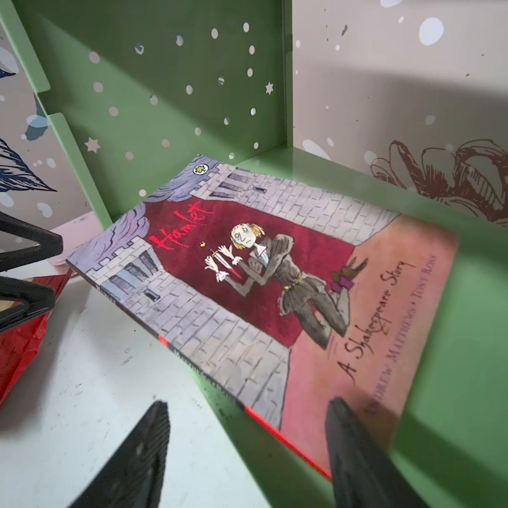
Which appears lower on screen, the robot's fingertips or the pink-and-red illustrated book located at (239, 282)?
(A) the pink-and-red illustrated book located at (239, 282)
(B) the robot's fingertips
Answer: B
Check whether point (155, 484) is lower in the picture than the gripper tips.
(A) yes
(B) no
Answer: A
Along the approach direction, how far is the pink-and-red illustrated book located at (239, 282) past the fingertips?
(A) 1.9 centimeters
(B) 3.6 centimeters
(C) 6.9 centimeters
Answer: C
